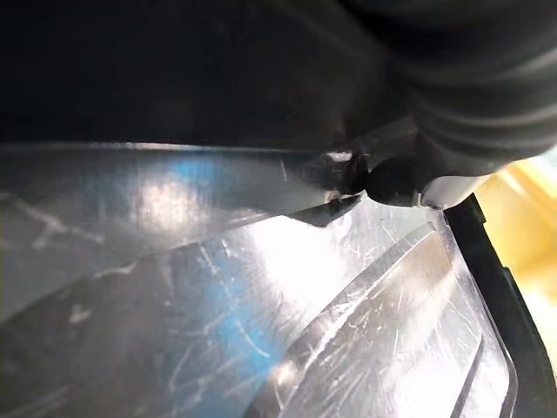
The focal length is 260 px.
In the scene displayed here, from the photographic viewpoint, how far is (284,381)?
7.6 centimetres

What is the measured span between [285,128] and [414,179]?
0.168 ft

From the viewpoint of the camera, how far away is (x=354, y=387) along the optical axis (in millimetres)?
94

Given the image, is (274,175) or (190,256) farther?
(274,175)

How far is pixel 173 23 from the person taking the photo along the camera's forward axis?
0.040 meters

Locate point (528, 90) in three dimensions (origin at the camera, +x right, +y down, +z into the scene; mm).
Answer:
(39, -20, 42)

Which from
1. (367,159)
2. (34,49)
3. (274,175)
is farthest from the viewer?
(367,159)

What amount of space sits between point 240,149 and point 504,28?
0.060 meters

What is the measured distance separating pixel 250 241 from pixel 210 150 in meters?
0.028

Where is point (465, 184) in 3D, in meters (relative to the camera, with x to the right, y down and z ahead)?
(0.054, -0.010, 0.079)

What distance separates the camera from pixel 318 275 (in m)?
0.093

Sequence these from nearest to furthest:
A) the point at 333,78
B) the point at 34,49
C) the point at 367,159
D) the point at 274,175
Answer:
the point at 34,49 → the point at 333,78 → the point at 274,175 → the point at 367,159

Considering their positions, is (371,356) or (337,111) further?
(371,356)

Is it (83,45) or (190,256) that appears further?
(190,256)

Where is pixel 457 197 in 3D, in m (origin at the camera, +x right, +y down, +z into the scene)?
(0.057, -0.006, 0.088)

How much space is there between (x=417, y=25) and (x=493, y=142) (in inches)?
1.21

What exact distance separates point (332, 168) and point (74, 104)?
0.081m

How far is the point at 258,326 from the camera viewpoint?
2.85 inches

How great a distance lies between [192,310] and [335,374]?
2.24 inches

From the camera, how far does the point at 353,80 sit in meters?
0.064

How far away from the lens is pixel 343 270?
0.104 metres

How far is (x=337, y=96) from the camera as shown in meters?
0.070

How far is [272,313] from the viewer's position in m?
0.076
